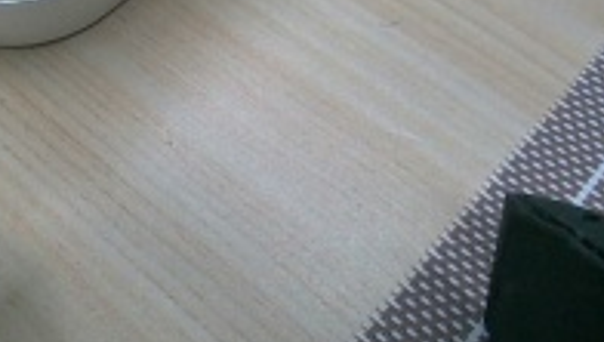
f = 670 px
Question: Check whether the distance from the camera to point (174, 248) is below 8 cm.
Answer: No

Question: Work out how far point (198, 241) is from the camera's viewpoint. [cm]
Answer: Roughly 10.8 cm

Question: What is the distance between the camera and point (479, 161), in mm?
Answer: Roughly 125 mm

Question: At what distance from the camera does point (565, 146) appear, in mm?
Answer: Roughly 130 mm

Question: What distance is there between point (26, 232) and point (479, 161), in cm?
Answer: Roughly 7.9 cm

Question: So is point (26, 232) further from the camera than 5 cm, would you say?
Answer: Yes

